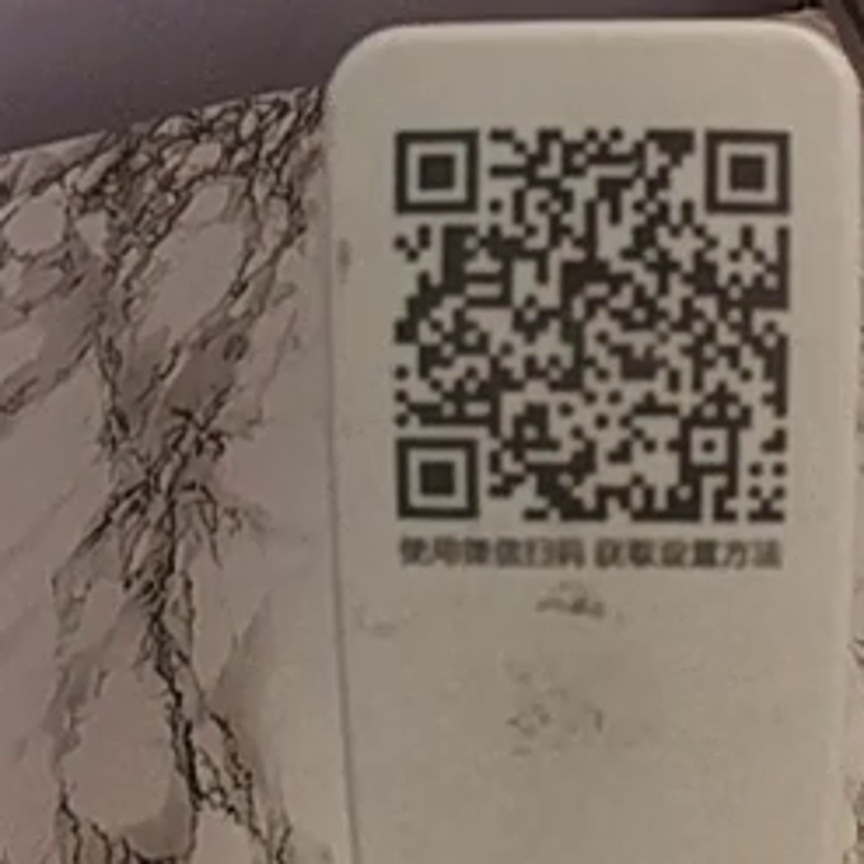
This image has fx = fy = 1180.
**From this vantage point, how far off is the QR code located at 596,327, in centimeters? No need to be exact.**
8

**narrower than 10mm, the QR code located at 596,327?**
nope

